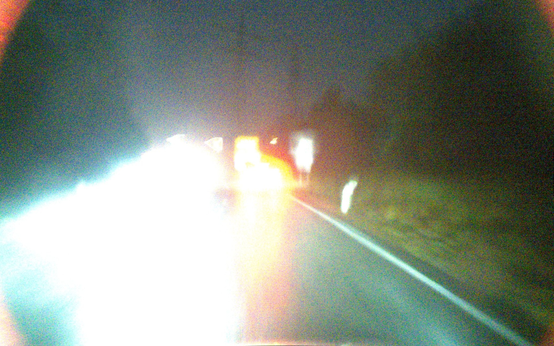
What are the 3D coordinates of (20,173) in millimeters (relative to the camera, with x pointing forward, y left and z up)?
(20423, 11437, -127)

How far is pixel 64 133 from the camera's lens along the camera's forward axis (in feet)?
89.6

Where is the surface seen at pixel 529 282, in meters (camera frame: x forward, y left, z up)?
(6.49, -3.45, -1.49)

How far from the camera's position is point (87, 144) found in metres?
29.9

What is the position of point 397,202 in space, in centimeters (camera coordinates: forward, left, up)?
(1981, -491, -131)

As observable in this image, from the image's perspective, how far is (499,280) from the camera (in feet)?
21.7

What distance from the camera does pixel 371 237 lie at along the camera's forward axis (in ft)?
33.4

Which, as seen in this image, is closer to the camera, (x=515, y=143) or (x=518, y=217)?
(x=518, y=217)

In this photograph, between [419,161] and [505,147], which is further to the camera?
[419,161]

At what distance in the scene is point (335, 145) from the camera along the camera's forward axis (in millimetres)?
35913

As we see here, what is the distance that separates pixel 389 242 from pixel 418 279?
3.18 meters

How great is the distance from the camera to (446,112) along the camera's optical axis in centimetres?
1733

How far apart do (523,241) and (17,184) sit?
19.0m

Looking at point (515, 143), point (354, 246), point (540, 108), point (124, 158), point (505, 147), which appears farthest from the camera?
point (124, 158)

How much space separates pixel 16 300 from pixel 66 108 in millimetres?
24610

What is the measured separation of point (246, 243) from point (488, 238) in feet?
20.0

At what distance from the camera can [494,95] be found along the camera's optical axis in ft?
57.5

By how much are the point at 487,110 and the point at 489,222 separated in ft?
20.6

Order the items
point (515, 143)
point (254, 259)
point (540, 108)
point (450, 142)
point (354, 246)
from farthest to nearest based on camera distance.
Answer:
point (450, 142) > point (515, 143) > point (540, 108) > point (354, 246) > point (254, 259)

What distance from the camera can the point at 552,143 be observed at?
43.7 ft

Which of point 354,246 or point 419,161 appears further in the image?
point 419,161

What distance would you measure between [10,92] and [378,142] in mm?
21370

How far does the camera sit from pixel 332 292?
5896 millimetres
